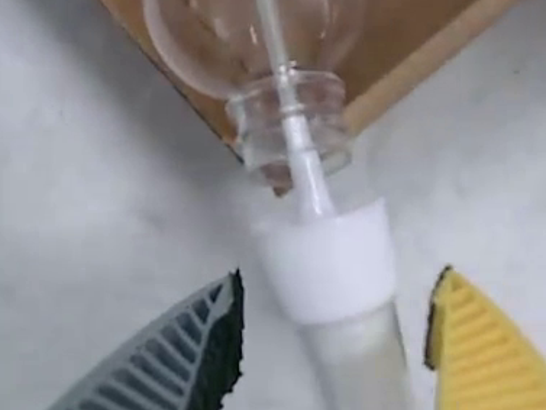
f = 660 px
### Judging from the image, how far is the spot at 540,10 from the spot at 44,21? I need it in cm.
11.9 cm

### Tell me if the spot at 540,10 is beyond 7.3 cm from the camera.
yep

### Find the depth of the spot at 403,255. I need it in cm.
16.6 cm

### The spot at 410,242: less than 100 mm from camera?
nope

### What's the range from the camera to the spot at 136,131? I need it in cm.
16.8 cm

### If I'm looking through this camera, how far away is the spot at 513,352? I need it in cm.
10.4 cm

